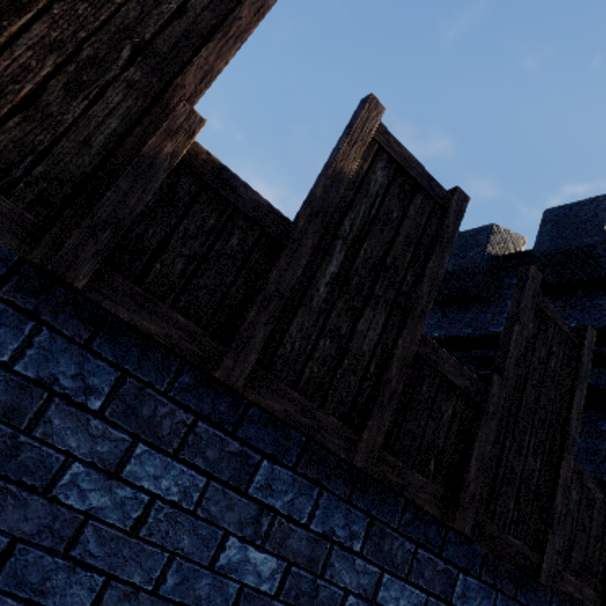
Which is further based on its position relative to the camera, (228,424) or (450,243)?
(450,243)

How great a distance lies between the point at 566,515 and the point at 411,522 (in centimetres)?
153

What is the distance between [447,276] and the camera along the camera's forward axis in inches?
459

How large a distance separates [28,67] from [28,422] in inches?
63.9

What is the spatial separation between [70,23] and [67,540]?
2.44m

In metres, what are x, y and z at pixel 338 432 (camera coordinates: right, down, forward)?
(0.21, 0.74, 3.12)

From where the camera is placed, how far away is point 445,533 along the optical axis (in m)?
3.87

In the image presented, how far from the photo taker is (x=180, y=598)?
2804 millimetres

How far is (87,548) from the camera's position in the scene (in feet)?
8.49

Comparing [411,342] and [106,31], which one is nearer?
[106,31]

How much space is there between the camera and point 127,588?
267cm

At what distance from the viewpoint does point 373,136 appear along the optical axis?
352 centimetres

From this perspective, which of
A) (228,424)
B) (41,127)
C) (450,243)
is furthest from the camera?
(450,243)

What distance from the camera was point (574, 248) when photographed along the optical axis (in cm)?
919

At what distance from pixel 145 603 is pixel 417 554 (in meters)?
1.86

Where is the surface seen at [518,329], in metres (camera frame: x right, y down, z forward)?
(1.75, 0.20, 4.17)

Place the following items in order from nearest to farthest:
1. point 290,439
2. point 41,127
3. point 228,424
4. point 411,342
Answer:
1. point 41,127
2. point 228,424
3. point 290,439
4. point 411,342

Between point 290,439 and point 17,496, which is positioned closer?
point 17,496

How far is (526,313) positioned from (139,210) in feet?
10.5

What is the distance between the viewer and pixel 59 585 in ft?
8.26

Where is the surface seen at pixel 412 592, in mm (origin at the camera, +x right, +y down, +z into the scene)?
(748, 1904, 3651)

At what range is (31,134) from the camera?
236 cm

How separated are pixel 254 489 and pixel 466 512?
1.48 m
